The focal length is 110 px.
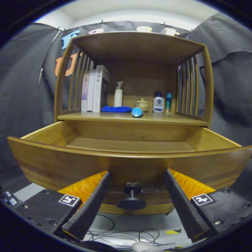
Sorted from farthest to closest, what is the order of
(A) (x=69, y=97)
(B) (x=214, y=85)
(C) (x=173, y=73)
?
(B) (x=214, y=85)
(C) (x=173, y=73)
(A) (x=69, y=97)

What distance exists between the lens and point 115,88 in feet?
2.136

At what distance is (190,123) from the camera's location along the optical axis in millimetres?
323

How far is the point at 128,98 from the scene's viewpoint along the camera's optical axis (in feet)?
2.172

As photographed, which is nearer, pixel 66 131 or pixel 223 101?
pixel 66 131

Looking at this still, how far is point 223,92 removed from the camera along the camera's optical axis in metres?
0.598

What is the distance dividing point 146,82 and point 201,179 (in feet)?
2.098

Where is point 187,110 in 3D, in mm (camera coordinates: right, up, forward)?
(302, 89, 495)

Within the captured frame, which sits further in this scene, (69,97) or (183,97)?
(183,97)

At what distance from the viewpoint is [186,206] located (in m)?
0.056

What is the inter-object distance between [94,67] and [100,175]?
0.702m

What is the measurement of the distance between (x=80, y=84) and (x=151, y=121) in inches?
16.56

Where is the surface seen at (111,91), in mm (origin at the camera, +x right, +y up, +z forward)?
(-95, 241, 658)

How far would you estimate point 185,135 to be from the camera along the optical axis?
427 mm

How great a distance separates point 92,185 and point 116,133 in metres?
0.342

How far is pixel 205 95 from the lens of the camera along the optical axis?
327 millimetres

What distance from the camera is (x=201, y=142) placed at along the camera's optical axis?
0.314 meters

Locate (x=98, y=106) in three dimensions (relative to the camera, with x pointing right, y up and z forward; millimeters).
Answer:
(-132, 106, 525)

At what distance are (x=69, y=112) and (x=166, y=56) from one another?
579 millimetres

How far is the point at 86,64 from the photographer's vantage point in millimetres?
504

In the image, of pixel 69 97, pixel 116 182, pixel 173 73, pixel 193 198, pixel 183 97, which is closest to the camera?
pixel 193 198

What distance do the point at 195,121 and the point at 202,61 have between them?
97.4 centimetres
